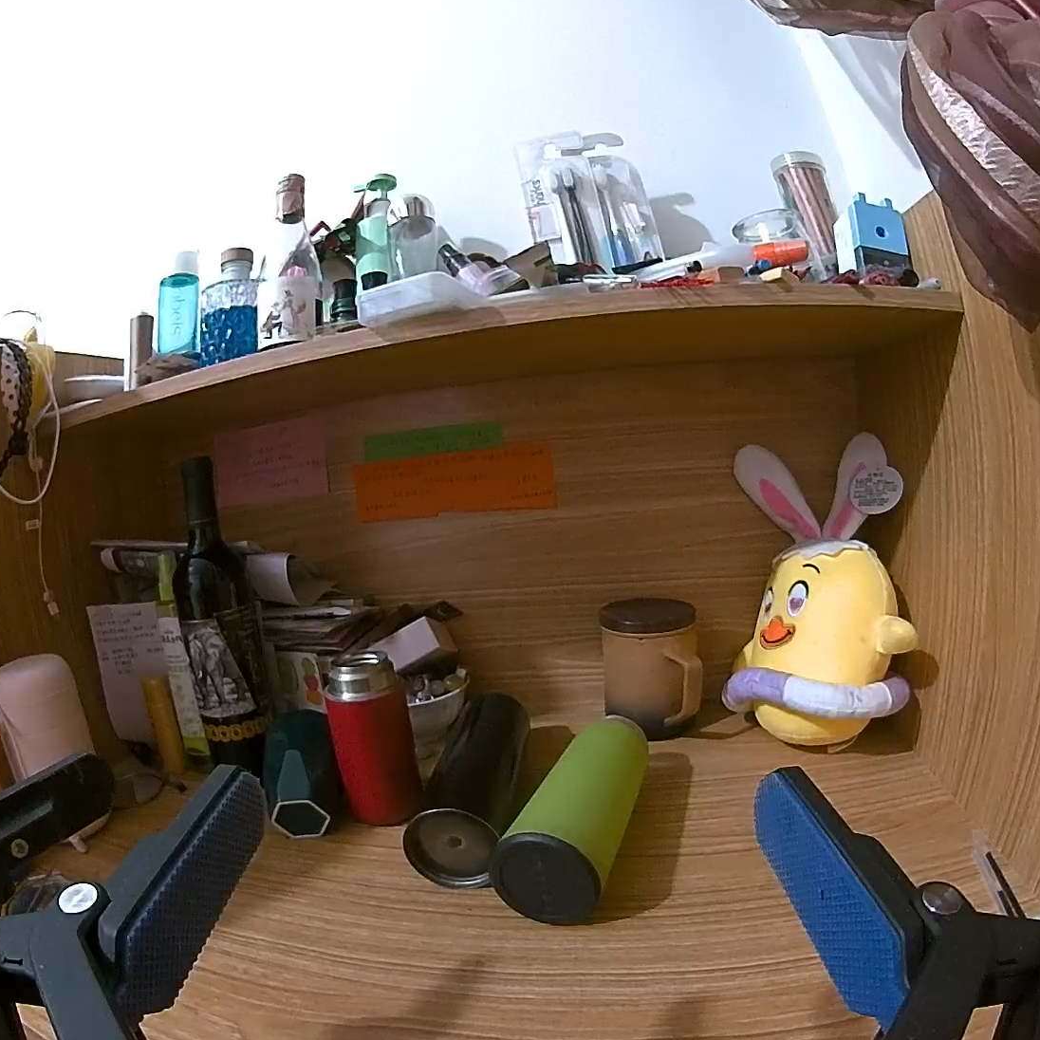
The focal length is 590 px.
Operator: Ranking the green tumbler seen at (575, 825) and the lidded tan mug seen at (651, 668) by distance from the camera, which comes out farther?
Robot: lidded tan mug
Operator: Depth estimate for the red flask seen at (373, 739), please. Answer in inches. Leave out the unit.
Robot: 16
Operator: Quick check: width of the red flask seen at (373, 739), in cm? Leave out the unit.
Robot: 6
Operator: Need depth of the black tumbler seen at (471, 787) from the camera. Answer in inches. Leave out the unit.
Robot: 15
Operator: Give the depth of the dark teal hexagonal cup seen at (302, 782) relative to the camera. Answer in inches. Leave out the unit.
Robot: 16
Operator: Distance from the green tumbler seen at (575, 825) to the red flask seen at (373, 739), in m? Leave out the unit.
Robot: 0.17
